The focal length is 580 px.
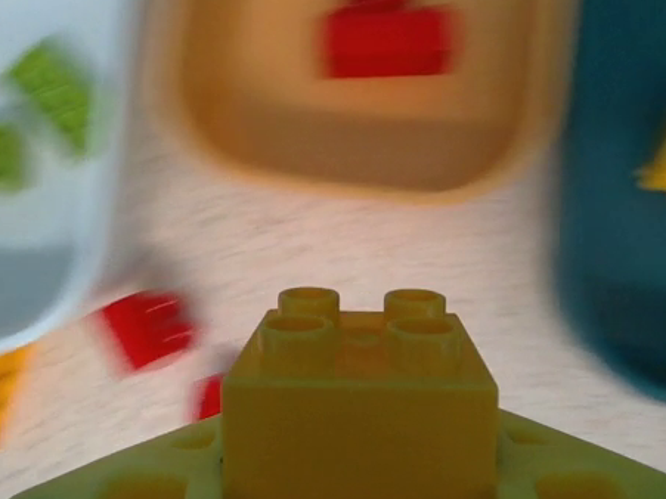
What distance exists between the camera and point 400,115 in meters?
0.29

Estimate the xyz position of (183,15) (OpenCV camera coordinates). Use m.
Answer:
(-0.069, -0.108, 0.264)

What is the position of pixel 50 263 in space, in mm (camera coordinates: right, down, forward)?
(-145, 7, 301)

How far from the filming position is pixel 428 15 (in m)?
0.26

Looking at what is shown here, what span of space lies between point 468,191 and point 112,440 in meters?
0.21

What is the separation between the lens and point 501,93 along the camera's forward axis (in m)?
0.28

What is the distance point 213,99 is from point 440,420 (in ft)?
0.84

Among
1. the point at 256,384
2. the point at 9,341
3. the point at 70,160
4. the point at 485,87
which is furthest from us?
the point at 70,160

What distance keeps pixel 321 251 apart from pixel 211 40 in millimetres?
121

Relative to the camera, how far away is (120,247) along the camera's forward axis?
300 mm

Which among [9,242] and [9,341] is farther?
[9,242]

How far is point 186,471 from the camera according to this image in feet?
0.23

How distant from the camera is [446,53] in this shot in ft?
0.88

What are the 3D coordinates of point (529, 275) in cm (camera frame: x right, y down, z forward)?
(9.6, 1.2, 28.0)

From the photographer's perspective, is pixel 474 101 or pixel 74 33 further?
pixel 74 33

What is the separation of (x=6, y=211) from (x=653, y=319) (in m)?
0.33

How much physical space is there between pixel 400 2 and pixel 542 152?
102mm

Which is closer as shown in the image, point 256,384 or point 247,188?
point 256,384

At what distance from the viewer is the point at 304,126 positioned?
0.29 metres

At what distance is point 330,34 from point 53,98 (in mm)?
148

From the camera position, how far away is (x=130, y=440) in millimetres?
291

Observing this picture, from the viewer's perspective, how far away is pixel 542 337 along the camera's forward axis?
0.28 meters

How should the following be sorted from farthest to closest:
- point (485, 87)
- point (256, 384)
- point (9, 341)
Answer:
point (485, 87)
point (9, 341)
point (256, 384)
